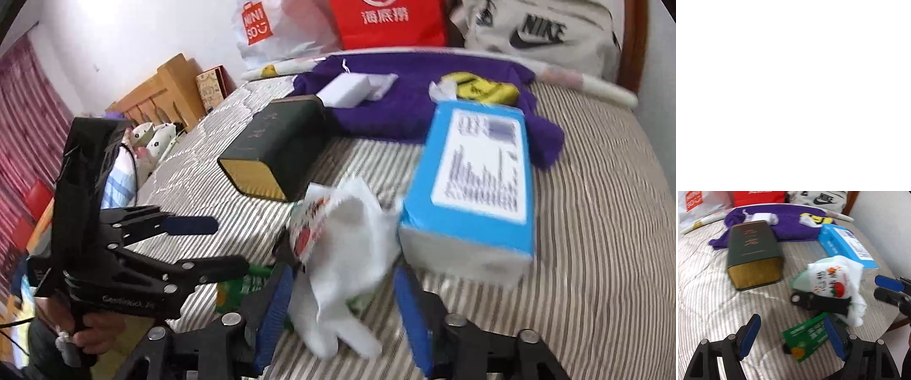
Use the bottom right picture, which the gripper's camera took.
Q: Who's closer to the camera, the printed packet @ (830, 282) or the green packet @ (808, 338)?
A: The green packet
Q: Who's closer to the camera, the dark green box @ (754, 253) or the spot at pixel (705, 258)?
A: The dark green box @ (754, 253)
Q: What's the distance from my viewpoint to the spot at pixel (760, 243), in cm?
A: 13.6 cm
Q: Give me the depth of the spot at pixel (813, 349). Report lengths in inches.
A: 5.0 in
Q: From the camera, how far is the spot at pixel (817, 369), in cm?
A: 11.9 cm
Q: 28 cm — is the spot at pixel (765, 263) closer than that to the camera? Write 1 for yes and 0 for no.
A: 1
